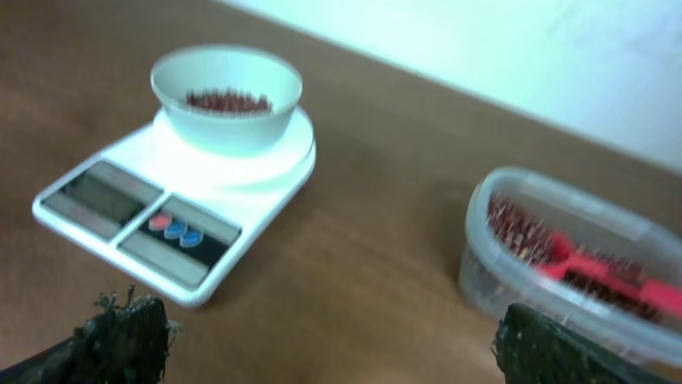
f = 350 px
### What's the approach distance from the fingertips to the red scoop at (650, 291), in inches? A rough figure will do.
4 inches.

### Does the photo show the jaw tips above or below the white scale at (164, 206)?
In the photo, the jaw tips are below the white scale at (164, 206).

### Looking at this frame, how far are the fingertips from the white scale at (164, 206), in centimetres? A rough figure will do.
Around 22 centimetres to the white scale at (164, 206).

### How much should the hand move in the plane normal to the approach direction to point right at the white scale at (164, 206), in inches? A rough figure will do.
Go 5 inches to the left and 2 inches down.

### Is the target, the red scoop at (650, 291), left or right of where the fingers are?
From what I can see, right.

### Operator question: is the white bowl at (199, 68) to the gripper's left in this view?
yes

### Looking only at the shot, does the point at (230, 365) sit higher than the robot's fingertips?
No.

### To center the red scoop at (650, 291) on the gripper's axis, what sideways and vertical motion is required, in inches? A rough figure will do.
To line the gripper up with the red scoop at (650, 291) in its own frame, it should move 8 inches to the right and 3 inches down.

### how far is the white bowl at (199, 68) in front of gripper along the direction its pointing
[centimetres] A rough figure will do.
27 centimetres.

